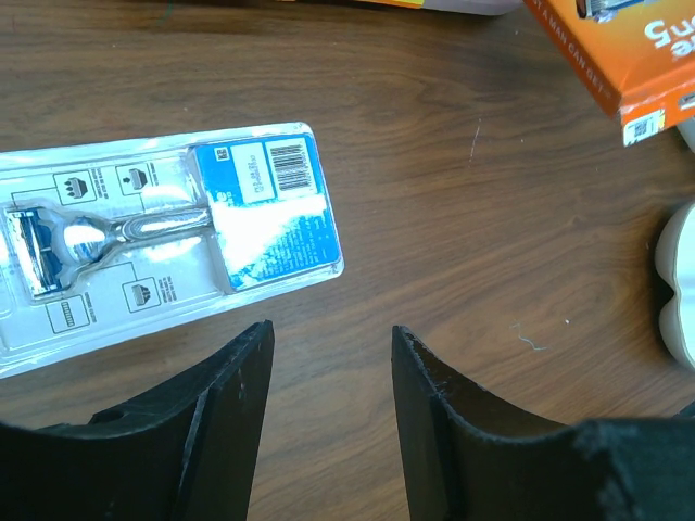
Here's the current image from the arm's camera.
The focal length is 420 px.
1. If y coordinates were measured upward from the bottom edge of the photo, which of the white-and-blue blister razor pack seen at (134, 238) or the orange pack seen at (631, 48) would have the smaller y?
the white-and-blue blister razor pack
2. To remove the white-and-blue blister razor pack seen at (134, 238) from the shot by discarding one half, left or right, which half goes?
left
3. Tap the orange pack seen at (631, 48) on its side farthest from the white-and-blue blister razor pack seen at (134, 238). Does it scoot left or right as the camera sees it?
left
4. Is the orange pack seen at (631, 48) closer to the image's right edge than to its left edge?
yes
